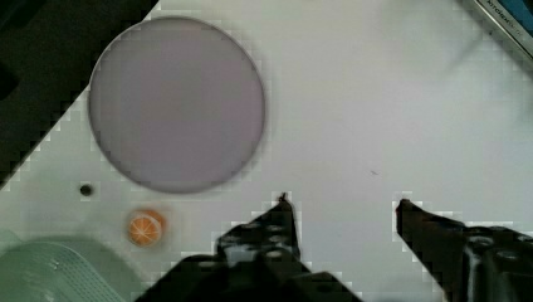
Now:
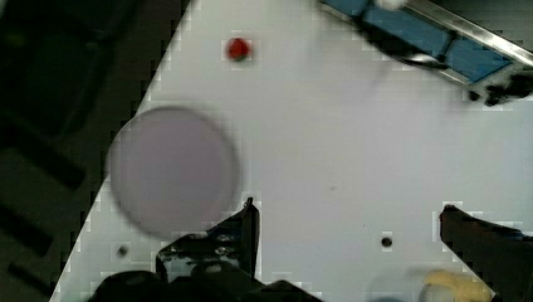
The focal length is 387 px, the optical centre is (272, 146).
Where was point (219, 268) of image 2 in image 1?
on the gripper
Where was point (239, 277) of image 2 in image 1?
on the gripper
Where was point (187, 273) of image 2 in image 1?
on the gripper
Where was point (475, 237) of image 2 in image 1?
on the gripper
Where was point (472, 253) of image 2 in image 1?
on the gripper
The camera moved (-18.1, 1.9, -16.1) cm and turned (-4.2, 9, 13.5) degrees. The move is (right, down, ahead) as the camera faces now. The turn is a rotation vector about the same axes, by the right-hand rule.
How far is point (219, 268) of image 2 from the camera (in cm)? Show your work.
Same point in image 1: it moves with the camera, so can't triangulate
Depth by eye ≈ 10.0 cm
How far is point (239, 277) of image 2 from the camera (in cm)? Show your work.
Same point in image 1: it moves with the camera, so can't triangulate
Depth by eye ≈ 9.8 cm
